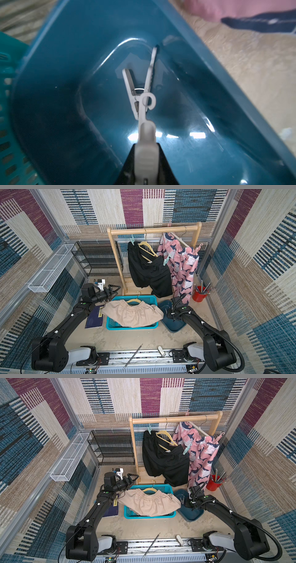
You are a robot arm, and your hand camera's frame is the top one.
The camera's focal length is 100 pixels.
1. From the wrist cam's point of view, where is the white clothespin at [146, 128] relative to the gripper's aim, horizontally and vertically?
Move 1 millimeter to the left and 26 millimeters up to align with the white clothespin at [146, 128].
